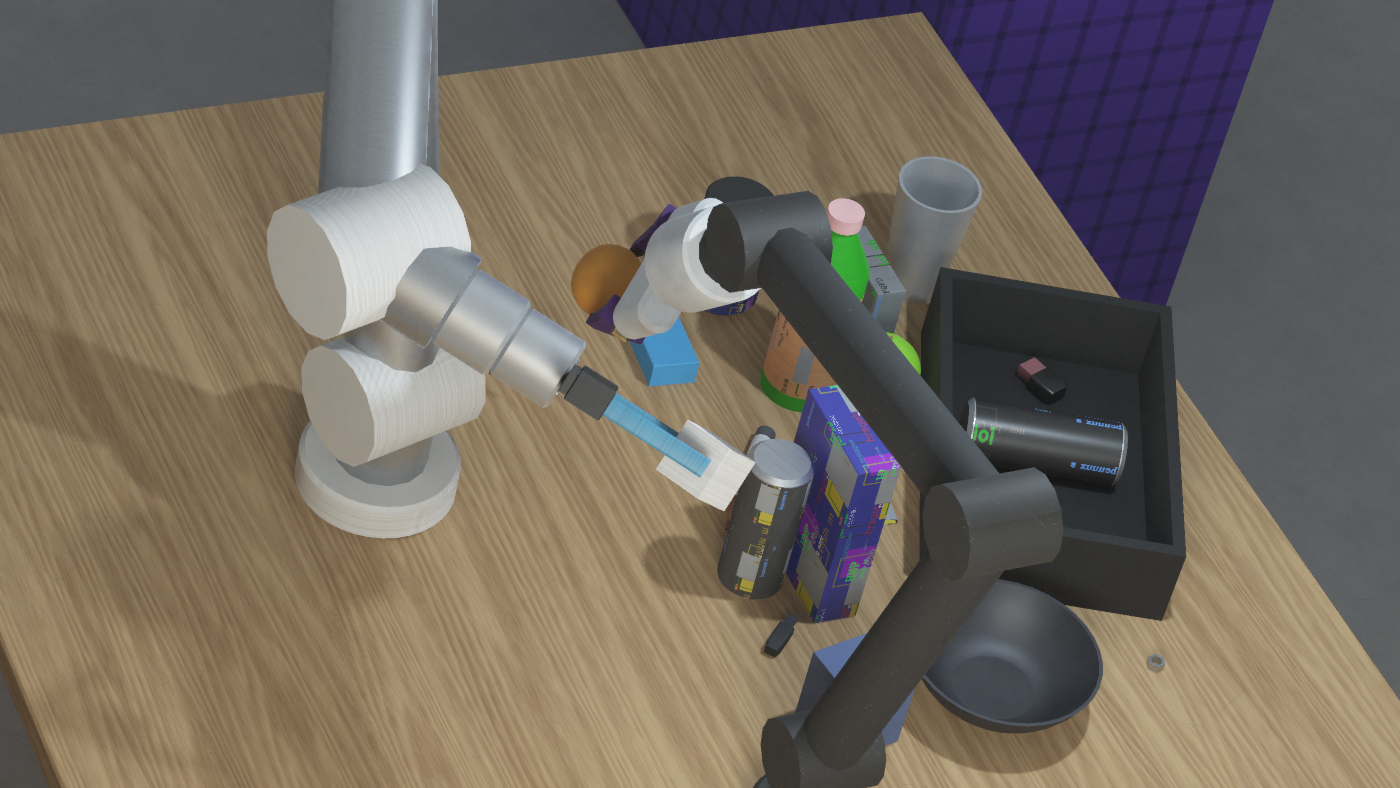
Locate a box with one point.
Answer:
(839, 505)

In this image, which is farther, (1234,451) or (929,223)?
(1234,451)

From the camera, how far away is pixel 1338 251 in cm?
472.1

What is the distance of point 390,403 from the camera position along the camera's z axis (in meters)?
3.17

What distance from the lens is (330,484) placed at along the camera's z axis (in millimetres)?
3243

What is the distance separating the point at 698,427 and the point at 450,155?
769 millimetres

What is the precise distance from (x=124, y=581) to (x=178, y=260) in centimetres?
37.2

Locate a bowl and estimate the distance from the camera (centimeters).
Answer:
[1017,663], 328.4 centimeters

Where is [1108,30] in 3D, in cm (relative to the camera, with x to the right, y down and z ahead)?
(41.1, -36.6, 419.9)

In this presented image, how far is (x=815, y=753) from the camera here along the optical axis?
3.01 metres

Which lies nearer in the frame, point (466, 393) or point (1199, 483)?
point (466, 393)

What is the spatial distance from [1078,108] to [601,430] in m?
1.04

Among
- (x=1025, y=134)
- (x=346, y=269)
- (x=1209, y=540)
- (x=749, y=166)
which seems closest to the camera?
(x=346, y=269)

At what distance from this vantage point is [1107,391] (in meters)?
3.54

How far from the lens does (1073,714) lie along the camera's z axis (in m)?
3.20

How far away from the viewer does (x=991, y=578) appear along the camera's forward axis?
277.7 centimetres

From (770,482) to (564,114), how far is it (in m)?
0.60

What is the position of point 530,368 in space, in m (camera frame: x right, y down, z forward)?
(-0.118, -0.018, 2.893)

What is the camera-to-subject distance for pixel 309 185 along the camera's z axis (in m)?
3.55
